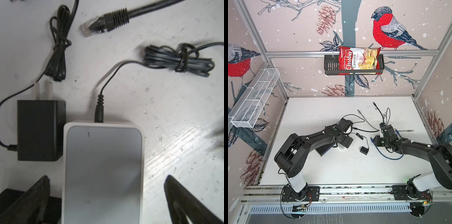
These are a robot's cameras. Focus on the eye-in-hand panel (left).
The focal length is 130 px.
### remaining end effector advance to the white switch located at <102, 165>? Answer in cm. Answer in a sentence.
Measured along the approach axis, the fingertips are short of the white switch located at <102, 165> by 1.5cm.

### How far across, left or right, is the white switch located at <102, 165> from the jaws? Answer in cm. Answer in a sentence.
Centering the tool tip on the white switch located at <102, 165> calls for a sideways translation of 0.2cm to the left.

